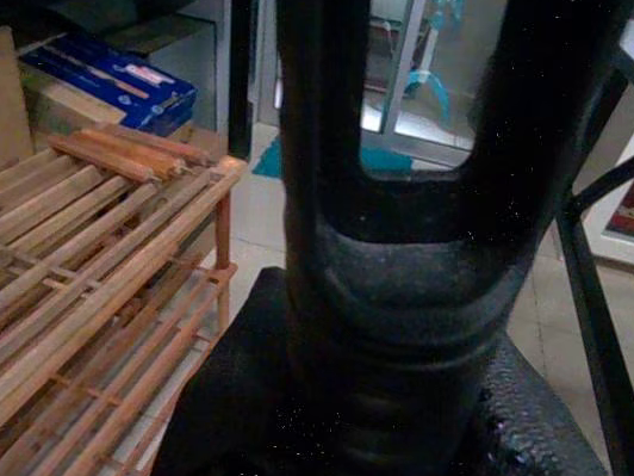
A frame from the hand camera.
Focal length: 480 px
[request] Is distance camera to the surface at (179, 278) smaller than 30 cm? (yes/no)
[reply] no
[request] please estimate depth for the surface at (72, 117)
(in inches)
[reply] 31.0 in
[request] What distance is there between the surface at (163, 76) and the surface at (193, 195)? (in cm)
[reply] 38.9 cm
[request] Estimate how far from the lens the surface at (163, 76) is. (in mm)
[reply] 913 mm
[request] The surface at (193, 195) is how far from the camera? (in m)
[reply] 0.636 m
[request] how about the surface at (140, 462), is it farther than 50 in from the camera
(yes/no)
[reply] no
